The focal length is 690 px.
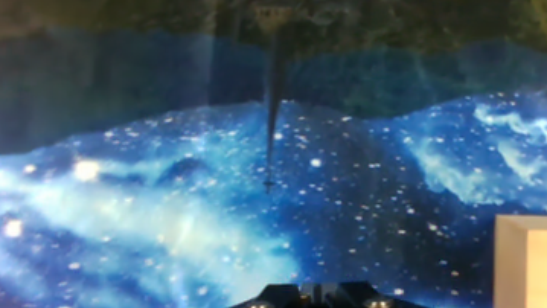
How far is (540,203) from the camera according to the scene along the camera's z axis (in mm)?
338

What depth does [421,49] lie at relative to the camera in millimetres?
342

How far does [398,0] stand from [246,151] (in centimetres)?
10.9

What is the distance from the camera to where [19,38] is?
36.0 centimetres

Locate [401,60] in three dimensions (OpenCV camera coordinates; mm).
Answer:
(65, -47, 343)

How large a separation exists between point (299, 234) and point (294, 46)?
9.5cm

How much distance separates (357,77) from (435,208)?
0.252 ft

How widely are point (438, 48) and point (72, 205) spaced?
0.660 ft

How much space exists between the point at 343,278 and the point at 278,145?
0.074m

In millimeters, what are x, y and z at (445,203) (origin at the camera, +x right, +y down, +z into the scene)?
(87, 25, 343)

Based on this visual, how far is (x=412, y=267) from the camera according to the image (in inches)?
13.58

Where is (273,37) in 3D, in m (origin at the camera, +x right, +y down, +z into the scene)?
(0.000, -0.059, 0.348)

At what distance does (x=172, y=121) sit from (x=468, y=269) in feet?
0.546

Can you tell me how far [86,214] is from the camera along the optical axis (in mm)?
357

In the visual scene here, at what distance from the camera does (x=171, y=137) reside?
353 mm

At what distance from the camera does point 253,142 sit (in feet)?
1.149

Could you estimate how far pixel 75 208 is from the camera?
35.8 cm

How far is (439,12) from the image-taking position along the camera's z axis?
34.1 centimetres
